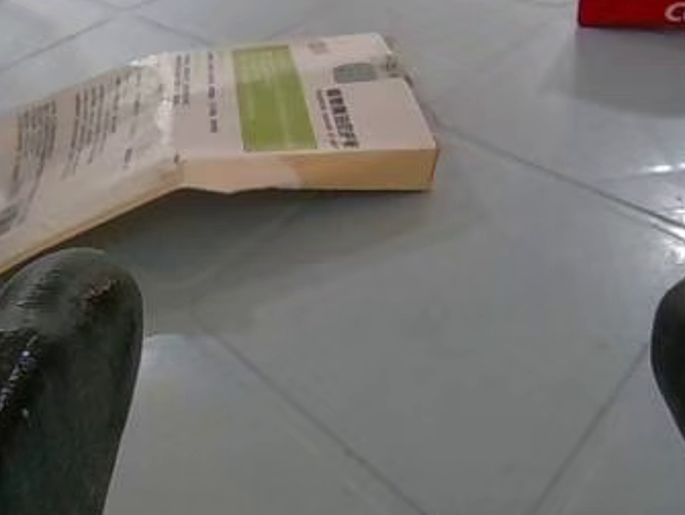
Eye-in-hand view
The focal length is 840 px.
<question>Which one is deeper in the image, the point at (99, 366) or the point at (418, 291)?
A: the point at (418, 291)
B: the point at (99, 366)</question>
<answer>A</answer>
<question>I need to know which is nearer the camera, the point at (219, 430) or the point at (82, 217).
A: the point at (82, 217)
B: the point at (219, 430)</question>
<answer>B</answer>
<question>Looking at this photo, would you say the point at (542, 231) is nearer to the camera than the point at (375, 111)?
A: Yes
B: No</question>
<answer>A</answer>
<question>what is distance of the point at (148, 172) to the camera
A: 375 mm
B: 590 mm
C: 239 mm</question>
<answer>C</answer>
